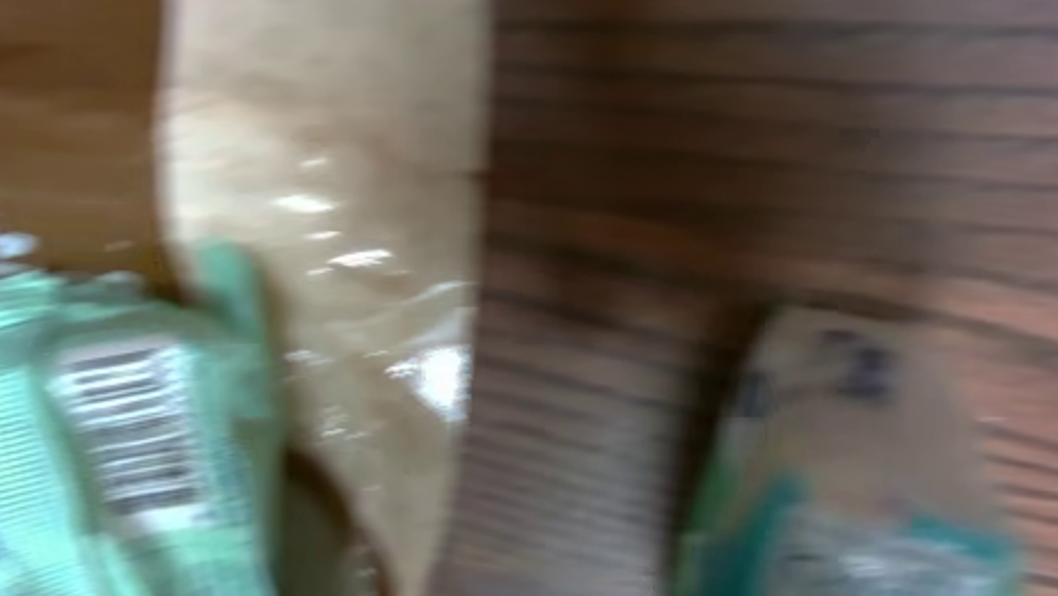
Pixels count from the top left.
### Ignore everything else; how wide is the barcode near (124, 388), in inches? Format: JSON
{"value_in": 0.6}

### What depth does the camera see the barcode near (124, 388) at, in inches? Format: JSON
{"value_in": 4.0}

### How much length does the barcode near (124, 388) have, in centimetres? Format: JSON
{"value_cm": 2.3}

